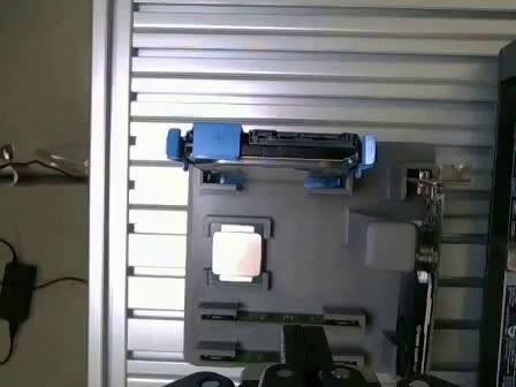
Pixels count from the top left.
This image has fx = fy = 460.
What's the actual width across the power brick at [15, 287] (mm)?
88 millimetres
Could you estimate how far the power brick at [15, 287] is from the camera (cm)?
125.8 centimetres
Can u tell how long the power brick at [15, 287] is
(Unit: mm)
185 millimetres
